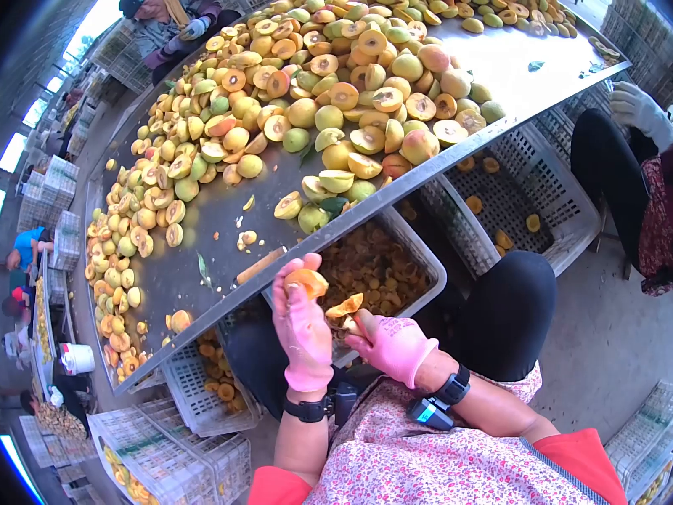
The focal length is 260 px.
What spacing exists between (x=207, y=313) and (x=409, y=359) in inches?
14.50

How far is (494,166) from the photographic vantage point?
0.714 metres

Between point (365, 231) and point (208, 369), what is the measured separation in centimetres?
78.7

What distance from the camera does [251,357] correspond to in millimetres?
422

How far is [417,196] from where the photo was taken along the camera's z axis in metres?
0.786

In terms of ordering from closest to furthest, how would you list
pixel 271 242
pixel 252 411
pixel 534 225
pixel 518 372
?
pixel 518 372
pixel 271 242
pixel 252 411
pixel 534 225

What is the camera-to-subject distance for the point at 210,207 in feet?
1.833

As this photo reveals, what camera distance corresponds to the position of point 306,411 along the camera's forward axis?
31.0 centimetres

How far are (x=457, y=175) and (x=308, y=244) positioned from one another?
62.8 centimetres

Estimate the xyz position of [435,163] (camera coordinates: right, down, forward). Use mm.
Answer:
(154, -142, 372)

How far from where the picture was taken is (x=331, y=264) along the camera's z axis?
810 mm

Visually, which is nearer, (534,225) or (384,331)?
(384,331)

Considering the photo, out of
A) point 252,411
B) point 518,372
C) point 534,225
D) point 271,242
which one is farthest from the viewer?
point 534,225

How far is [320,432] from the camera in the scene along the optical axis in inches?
12.67

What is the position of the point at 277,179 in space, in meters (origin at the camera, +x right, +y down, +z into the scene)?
(-0.122, -0.149, 0.510)

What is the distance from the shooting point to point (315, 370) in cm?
31.4

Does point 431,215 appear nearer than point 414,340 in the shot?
No

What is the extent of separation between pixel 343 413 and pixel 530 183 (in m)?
0.821

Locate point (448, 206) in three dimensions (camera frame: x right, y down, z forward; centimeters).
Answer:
(29.7, -12.5, 63.8)

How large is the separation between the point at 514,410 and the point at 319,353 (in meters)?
0.291

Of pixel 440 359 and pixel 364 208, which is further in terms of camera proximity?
pixel 364 208

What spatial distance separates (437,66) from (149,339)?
0.948 metres

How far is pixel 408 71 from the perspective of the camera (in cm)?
39.9
